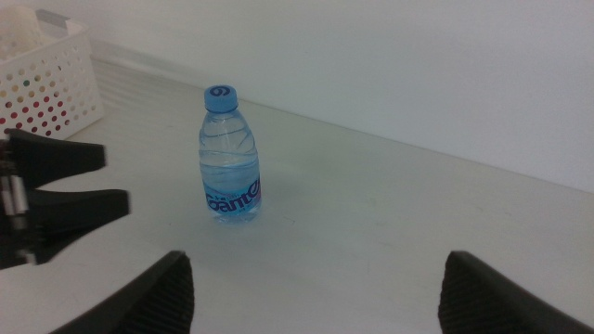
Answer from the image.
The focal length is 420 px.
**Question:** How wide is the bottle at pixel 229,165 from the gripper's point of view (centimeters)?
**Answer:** 6.0 cm

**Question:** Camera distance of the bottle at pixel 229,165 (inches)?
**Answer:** 17.3 in

